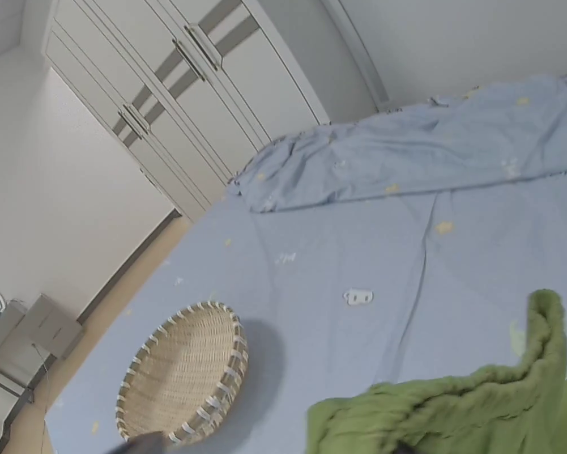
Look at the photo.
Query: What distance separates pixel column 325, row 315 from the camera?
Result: 45.2 centimetres, roughly.
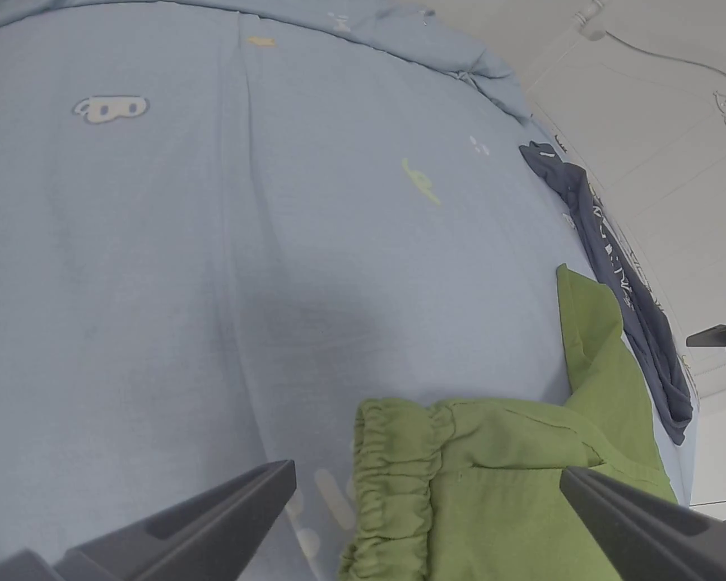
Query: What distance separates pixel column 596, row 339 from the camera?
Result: 21.0 centimetres, roughly.
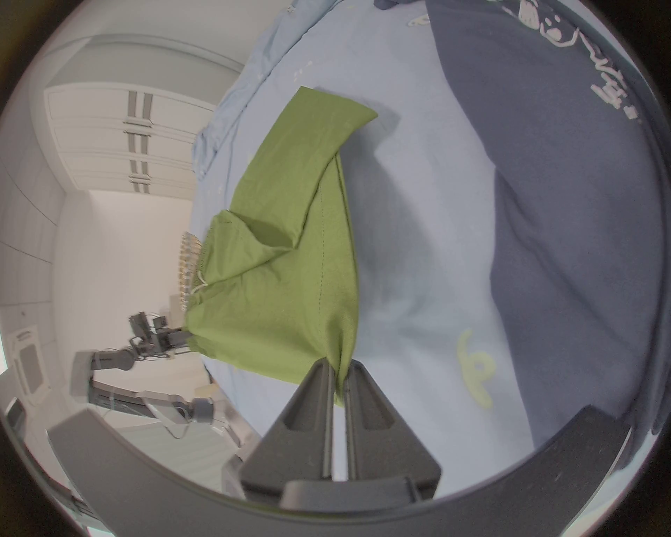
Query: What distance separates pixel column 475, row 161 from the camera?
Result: 8.2 centimetres, roughly.
